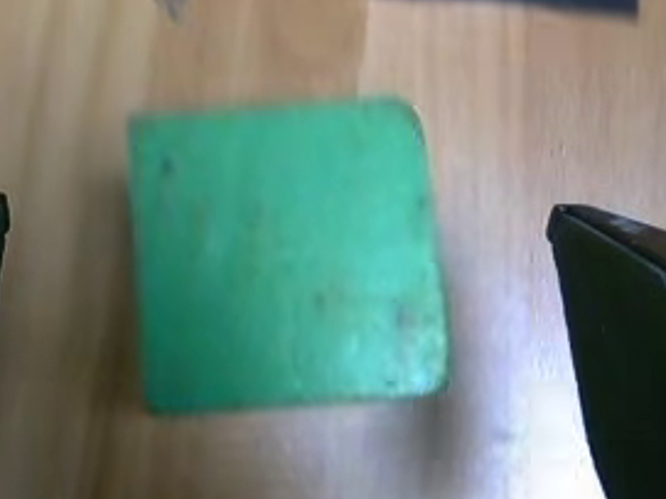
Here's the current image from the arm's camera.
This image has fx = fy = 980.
What gripper opening do I need for the green block seen at (288, 249)?
(A) 0.394 m
(B) 0.179 m
(C) 0.082 m
(D) 0.037 m
(D)
Where along the depth axis is the green block seen at (288, 249), counting from the camera?
(A) 0.119 m
(B) 0.066 m
(A)
